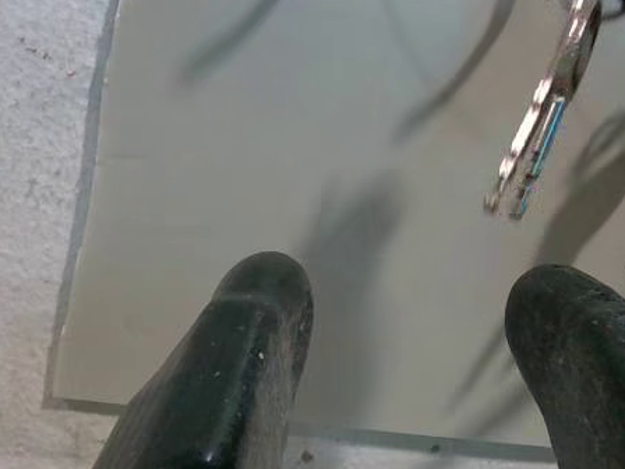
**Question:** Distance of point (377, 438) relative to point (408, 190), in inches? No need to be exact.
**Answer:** 4 in

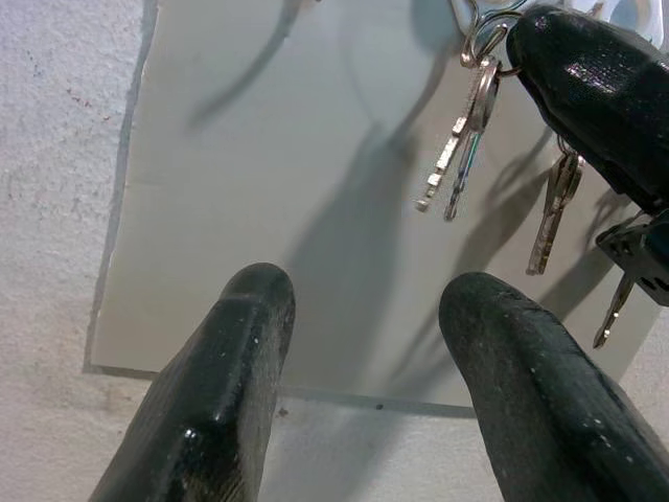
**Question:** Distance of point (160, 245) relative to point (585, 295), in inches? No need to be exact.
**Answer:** 8 in

